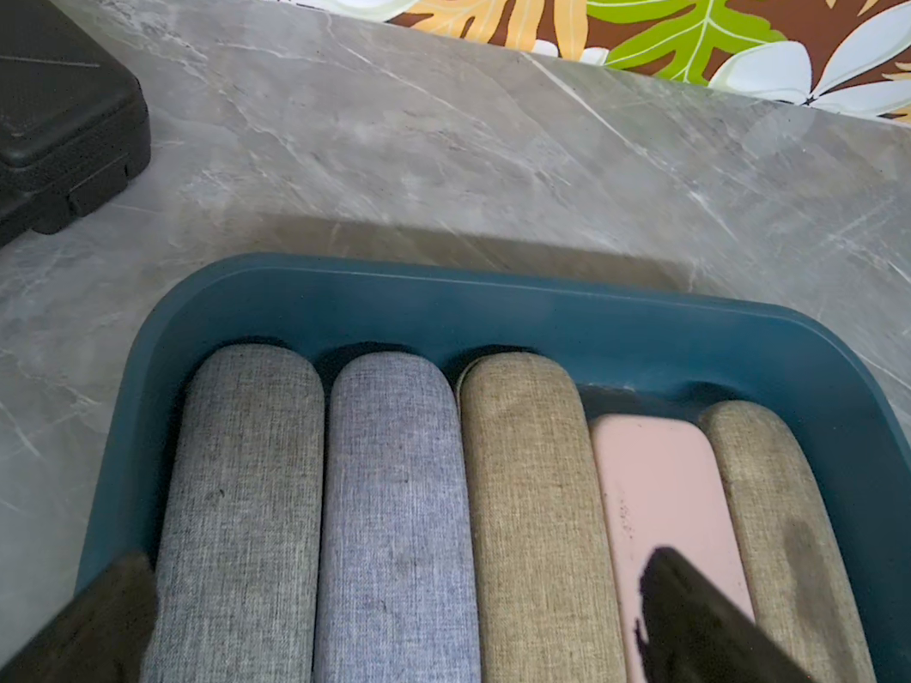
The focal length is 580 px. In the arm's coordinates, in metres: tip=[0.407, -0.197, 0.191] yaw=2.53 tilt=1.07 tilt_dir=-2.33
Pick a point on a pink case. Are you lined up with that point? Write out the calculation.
Pink case: at (654, 459)
Spot straight below the gripper: (290, 629)
Gap right in the image ≈ 0.168 m
Gap up in the image ≈ 0.068 m
Image right, in the arm's axes = (cos(yaw), sin(yaw)) = (cos(2.53), sin(2.53)) = (-0.819, 0.574)
Image up, in the arm's axes = (-sin(yaw), cos(yaw)) = (-0.574, -0.819)
Move = gap right × image right + gap up × image up = 0.168 × (-0.819, 0.574) + 0.068 × (-0.574, -0.819) = (-0.177, 0.041) m
Target = tip + move = (0.407, -0.197) + (-0.177, 0.041) = (0.230, -0.156) m
Distance to move = √((-0.177)² + 0.041²) = 0.182 m
Lined up (within 0.02 m)? 0.182 ≥ 0.02, so no
